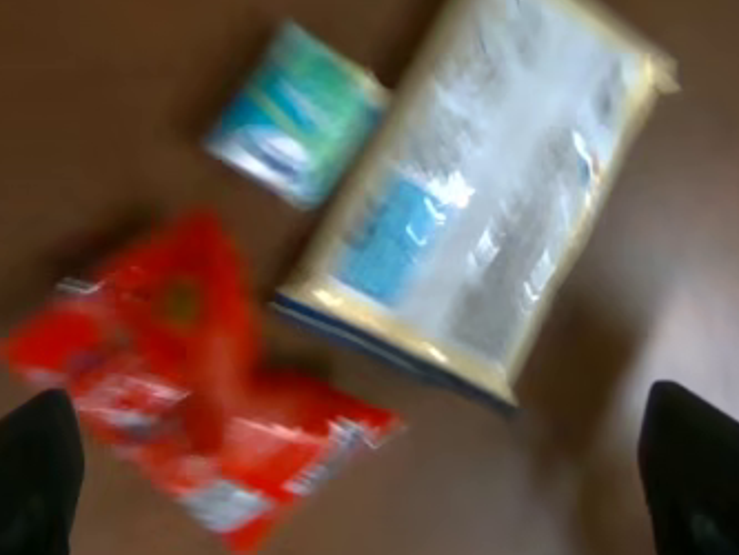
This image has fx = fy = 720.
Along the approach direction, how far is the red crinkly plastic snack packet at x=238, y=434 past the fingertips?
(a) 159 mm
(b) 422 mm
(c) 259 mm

a

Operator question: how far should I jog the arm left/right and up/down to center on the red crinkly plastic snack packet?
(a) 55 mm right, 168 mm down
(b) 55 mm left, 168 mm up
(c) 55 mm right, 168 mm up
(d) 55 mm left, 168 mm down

d

